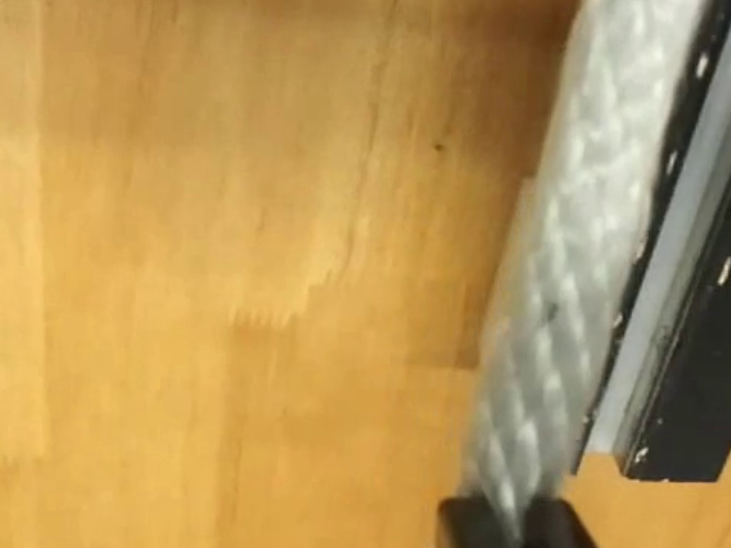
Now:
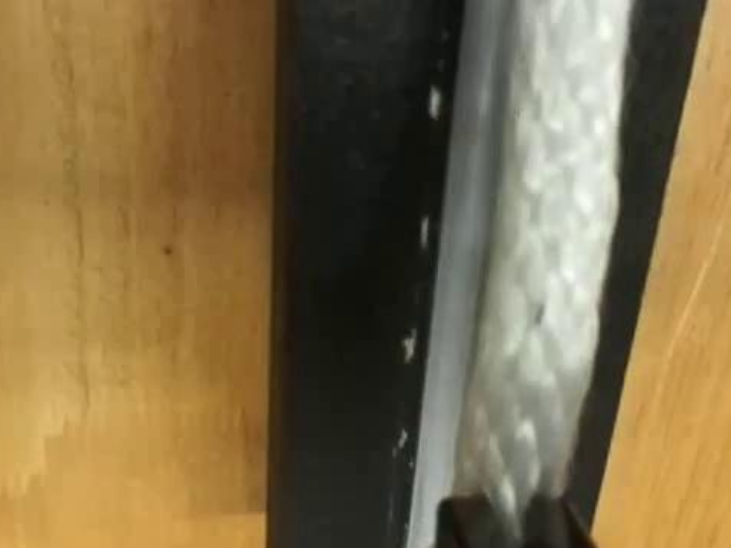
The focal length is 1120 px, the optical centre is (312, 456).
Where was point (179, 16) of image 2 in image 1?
out of view
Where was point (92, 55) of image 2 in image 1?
out of view
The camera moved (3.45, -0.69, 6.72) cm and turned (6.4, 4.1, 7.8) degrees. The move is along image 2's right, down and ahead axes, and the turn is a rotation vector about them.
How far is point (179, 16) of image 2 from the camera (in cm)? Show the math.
Match in image 1: out of view, so can't triangulate
Depth ≈ 21.8 cm
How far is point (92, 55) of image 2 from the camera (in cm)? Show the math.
Match in image 1: out of view, so can't triangulate
Depth ≈ 21.8 cm
